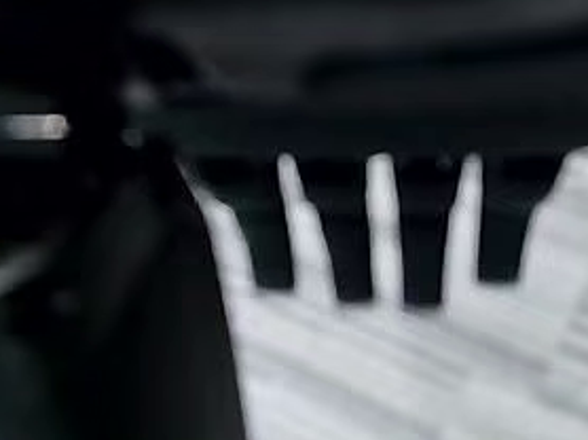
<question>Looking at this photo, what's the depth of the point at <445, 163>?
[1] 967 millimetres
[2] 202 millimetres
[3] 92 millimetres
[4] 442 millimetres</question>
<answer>[3] 92 millimetres</answer>
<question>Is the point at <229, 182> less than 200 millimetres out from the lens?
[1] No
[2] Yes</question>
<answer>[2] Yes</answer>
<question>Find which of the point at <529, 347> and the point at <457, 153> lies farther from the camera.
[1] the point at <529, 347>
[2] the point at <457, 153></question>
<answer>[1] the point at <529, 347></answer>
